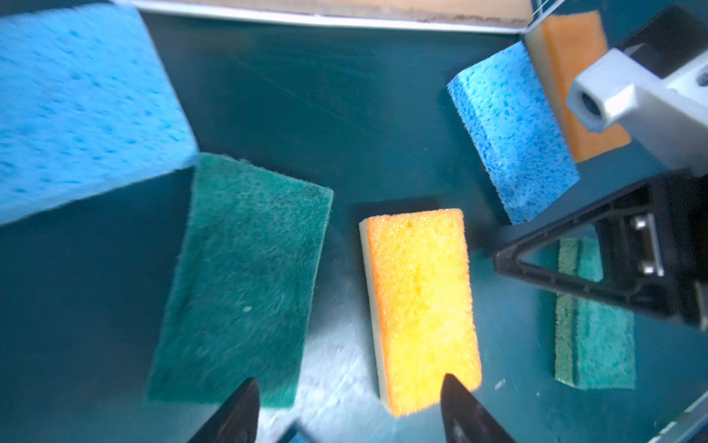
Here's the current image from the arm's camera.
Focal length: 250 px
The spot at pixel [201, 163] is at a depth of 12 centimeters.
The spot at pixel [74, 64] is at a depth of 12 centimeters.
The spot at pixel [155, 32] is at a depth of 14 centimeters.
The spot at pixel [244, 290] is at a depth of 13 centimeters.
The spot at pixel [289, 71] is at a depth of 16 centimeters.
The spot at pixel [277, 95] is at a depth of 15 centimeters.
